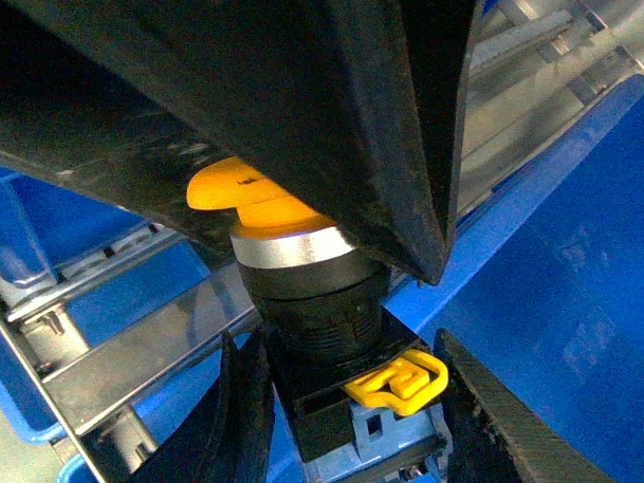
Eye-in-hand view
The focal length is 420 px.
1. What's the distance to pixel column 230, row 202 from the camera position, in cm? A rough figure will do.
Estimated at 7 centimetres.
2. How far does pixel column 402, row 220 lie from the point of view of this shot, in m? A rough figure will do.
Maybe 0.06 metres.
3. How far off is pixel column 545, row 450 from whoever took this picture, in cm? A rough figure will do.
Its depth is about 6 centimetres.
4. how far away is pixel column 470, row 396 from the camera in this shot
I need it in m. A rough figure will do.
About 0.07 metres from the camera.
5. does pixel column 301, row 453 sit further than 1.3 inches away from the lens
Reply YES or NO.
YES
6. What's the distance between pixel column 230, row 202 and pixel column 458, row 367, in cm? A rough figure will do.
5 centimetres
